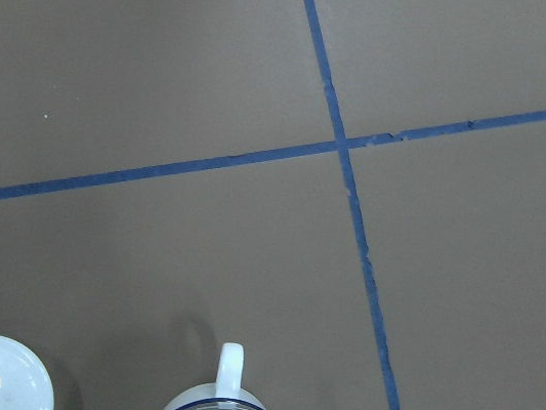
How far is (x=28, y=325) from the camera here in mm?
368

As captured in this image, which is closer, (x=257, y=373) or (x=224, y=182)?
(x=257, y=373)

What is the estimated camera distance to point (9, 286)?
372 millimetres

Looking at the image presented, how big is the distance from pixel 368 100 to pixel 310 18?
0.096 m

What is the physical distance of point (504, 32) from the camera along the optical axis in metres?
0.478

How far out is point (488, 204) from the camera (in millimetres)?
439

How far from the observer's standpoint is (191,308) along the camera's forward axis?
1.268 feet

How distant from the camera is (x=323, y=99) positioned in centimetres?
43.7

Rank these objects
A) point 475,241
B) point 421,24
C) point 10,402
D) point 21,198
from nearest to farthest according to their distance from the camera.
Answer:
point 10,402 < point 21,198 < point 475,241 < point 421,24

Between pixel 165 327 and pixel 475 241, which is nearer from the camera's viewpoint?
pixel 165 327

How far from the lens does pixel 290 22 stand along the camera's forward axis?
0.449 metres

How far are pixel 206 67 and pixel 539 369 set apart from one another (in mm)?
395

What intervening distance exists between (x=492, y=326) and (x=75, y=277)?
354 millimetres

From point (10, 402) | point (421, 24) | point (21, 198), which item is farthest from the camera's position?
point (421, 24)

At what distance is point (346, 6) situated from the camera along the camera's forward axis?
46.0cm

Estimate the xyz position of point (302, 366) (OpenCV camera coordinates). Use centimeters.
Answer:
(2.4, 13.2, 38.9)

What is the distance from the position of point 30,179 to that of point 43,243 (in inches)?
2.14

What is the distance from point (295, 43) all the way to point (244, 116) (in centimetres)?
8.8

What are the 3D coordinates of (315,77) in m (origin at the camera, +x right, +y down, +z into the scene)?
(0.039, -0.118, 0.441)

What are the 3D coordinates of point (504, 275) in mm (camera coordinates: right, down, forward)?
(206, 63, 428)

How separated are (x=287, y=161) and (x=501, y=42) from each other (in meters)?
0.251

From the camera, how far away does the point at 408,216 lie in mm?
426

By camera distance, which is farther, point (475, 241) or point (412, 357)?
point (475, 241)
